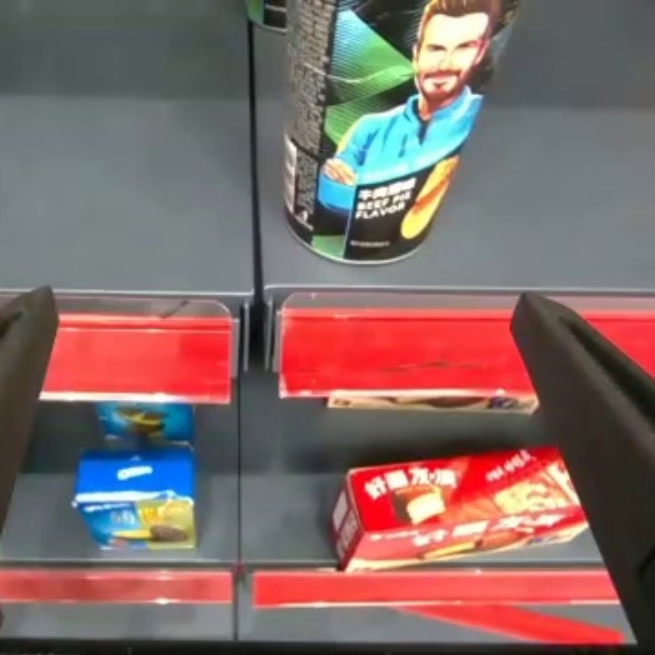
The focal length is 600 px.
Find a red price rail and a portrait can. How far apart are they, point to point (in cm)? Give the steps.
Red price rail: at (377, 344), depth ≈ 24.5 cm
Portrait can: at (392, 57), depth ≈ 18.2 cm
Difference in the image plane ≈ 9.1 cm
Depth difference = 24.5 − 18.2 = 6.3 cm
Straight-line distance = √(difference in the image plane² + depth difference²) = √(9.1² + 6.3²) = 11.1 cm
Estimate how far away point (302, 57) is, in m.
0.196
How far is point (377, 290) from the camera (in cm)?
24.4
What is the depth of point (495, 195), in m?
0.277
